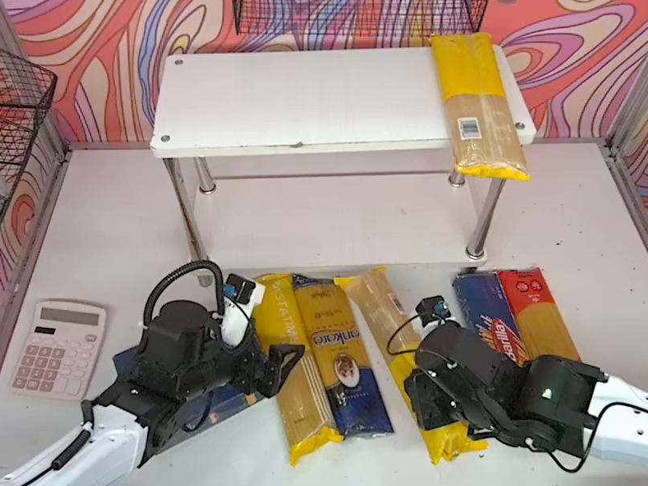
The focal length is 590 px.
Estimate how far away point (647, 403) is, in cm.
51.1
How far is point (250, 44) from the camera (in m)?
1.099
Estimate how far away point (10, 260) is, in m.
1.087
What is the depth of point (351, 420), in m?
0.847
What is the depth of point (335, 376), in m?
0.884
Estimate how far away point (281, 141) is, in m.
0.749
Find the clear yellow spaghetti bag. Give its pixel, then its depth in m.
(484, 133), 0.727 m
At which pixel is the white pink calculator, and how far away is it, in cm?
(58, 360), 90.4 cm
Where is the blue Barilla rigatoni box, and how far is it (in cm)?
(230, 396), 82.1 cm
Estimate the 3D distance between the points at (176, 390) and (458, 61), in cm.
57.6
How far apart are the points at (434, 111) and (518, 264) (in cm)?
40.2
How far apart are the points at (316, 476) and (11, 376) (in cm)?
49.0
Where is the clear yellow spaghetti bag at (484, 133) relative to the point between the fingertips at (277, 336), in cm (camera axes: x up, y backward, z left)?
27.9, 12.0, -26.4
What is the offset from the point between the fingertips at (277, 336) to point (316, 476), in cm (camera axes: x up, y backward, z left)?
-19.1, 2.5, -5.5
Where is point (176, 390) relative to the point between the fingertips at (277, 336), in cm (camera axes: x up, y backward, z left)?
-1.8, 18.9, 10.3
